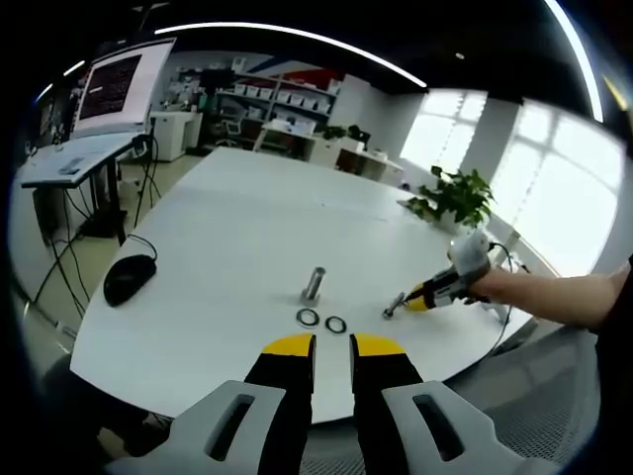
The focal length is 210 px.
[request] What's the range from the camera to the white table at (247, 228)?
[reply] about 447 millimetres
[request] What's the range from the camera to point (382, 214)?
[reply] about 825 millimetres
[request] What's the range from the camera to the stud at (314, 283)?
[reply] about 311 millimetres
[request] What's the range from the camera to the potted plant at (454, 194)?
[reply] about 861 millimetres
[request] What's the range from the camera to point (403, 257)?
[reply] about 567 millimetres
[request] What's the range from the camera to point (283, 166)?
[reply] about 948 millimetres
